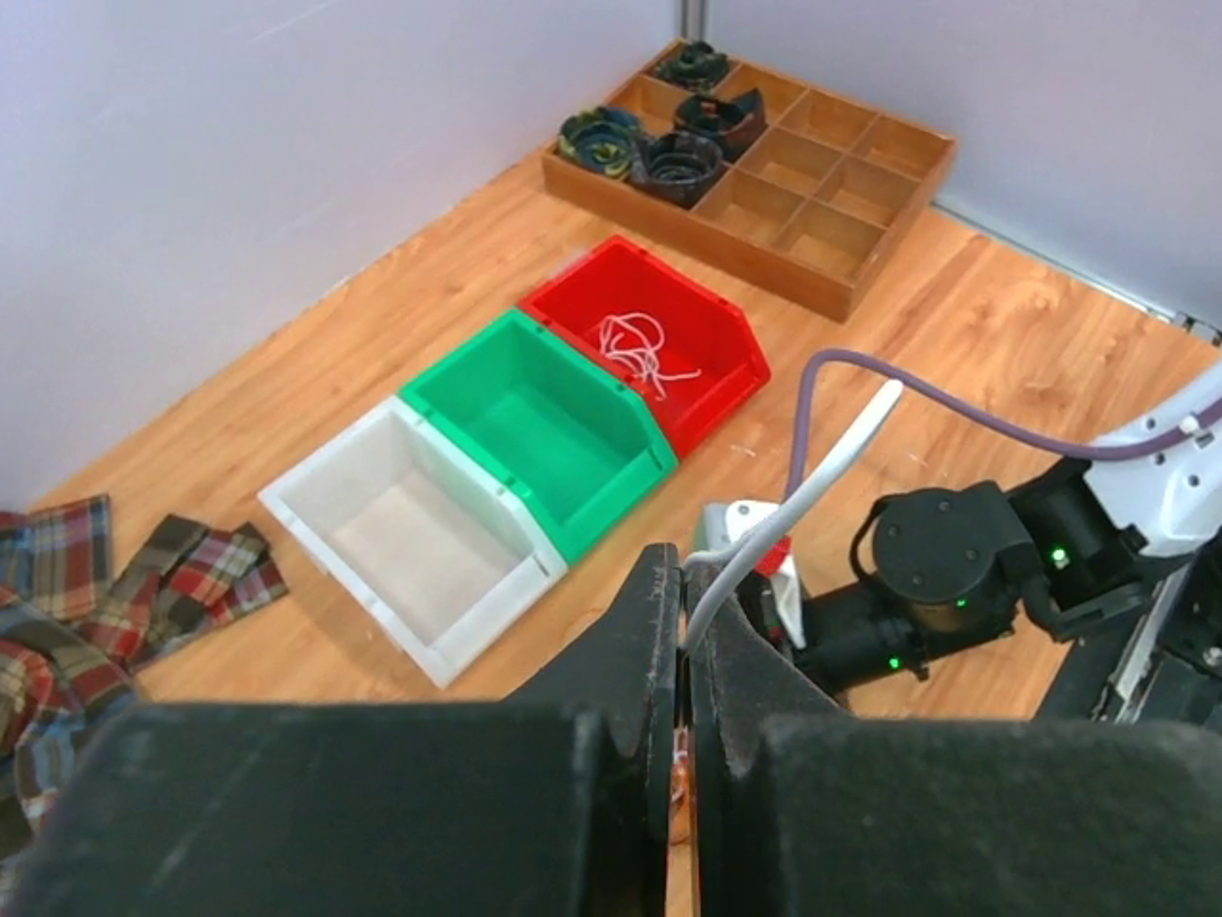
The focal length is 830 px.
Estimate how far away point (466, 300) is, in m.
0.776
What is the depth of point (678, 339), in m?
0.731
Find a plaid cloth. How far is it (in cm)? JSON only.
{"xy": [6, 635], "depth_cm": 54.5}
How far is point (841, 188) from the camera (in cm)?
86.0
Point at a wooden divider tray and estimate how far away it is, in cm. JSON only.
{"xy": [799, 224], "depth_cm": 80.8}
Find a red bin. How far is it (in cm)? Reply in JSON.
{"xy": [619, 285], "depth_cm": 73.4}
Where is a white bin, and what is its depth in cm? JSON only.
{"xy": [405, 520], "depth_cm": 64.3}
